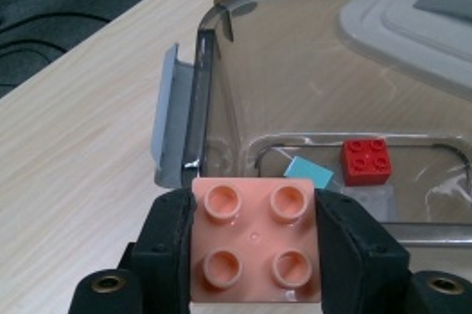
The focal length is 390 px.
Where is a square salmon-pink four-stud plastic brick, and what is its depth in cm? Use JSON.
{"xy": [253, 252], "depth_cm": 10.5}
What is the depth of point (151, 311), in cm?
7.8
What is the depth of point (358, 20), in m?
0.247
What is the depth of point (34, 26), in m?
1.387
